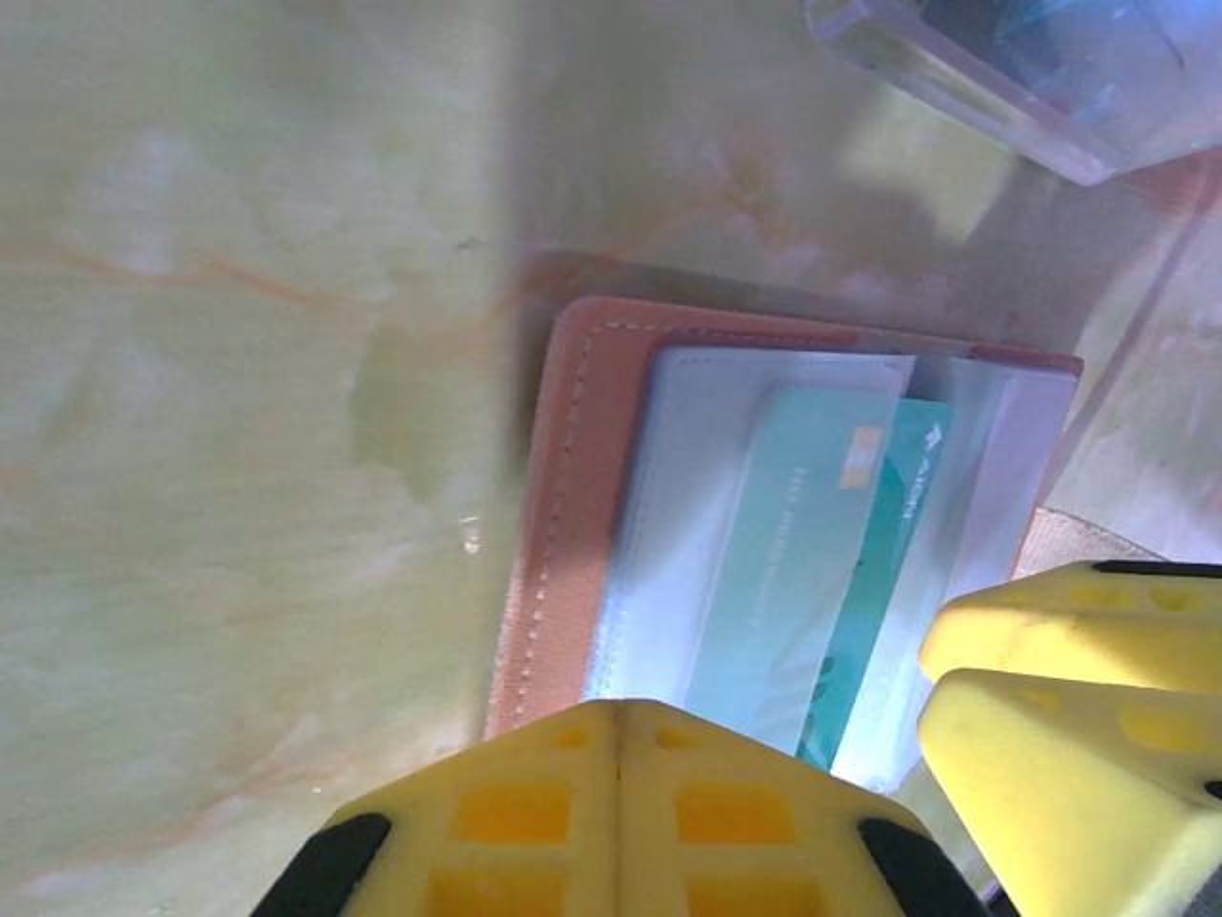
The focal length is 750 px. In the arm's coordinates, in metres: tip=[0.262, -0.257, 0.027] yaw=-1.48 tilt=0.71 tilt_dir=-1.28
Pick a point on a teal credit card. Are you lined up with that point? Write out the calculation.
Teal credit card: pixel (923, 421)
Spot straight below the gripper: (575, 656)
Error right in the image: about 0.073 m
Error up in the image: about 0.019 m
Image right, in the arm's axes = (cos(yaw), sin(yaw)) = (cos(-1.48), sin(-1.48)) = (0.091, -0.996)
Image up, in the arm's axes = (-sin(yaw), cos(yaw)) = (0.996, 0.091)
Move = error right * image right + error up * image up = 0.073 * (0.091, -0.996) + 0.019 * (0.996, 0.091) = (0.026, -0.071) m
New position = tip + move = (0.262, -0.257) + (0.026, -0.071) = (0.288, -0.328) m
Length of the move = sqrt(0.026^2 + (-0.071)^2) = 0.076 m
Lined up (within 0.02 m)? 0.076 >= 0.02, so no
